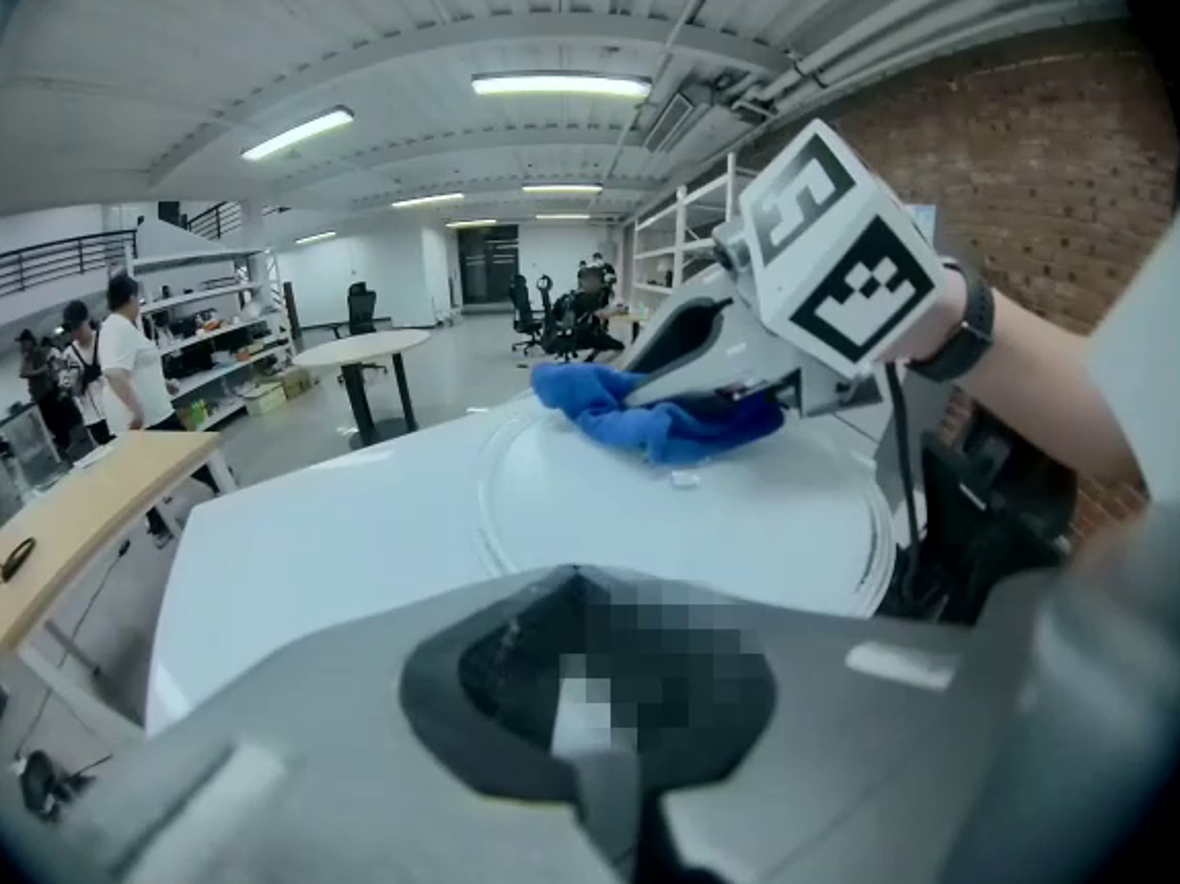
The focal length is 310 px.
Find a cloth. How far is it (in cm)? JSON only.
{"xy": [642, 424], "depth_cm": 19.0}
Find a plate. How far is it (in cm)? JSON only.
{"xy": [776, 533], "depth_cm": 14.5}
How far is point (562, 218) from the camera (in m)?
5.136
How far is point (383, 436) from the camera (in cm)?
223.0
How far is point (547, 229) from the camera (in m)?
5.193
